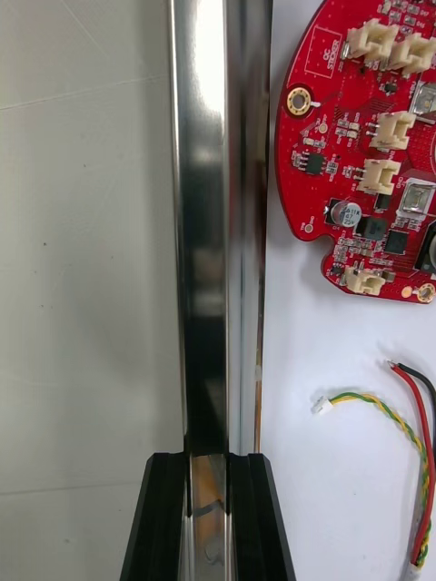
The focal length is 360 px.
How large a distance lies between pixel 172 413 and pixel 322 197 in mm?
84

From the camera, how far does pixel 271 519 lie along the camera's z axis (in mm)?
76

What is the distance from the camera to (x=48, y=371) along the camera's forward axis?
11.7cm

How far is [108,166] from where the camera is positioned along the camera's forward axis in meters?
0.099

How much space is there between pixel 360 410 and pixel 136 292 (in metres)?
0.087

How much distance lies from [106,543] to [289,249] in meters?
0.134

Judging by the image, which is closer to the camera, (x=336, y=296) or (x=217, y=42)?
(x=217, y=42)

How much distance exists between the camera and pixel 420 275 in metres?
0.105

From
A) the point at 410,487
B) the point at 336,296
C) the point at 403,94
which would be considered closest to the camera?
the point at 403,94

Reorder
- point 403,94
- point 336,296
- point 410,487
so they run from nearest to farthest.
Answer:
point 403,94, point 336,296, point 410,487

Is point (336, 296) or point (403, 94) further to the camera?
point (336, 296)

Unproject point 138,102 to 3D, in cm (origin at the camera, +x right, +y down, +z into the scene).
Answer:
(-1.9, -5.0, 9.4)

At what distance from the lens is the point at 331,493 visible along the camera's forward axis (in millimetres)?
136

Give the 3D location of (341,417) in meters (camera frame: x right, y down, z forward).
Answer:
(0.046, 0.045, 0.126)

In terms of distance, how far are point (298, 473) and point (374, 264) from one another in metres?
0.082

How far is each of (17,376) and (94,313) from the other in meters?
0.035

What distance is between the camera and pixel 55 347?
0.376 ft

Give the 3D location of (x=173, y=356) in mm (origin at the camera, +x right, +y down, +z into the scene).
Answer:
(-12, 21, 116)

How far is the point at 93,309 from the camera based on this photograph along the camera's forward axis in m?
0.111

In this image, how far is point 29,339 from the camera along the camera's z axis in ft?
0.372

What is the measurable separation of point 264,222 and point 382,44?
0.164 ft

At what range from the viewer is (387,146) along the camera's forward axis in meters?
0.091
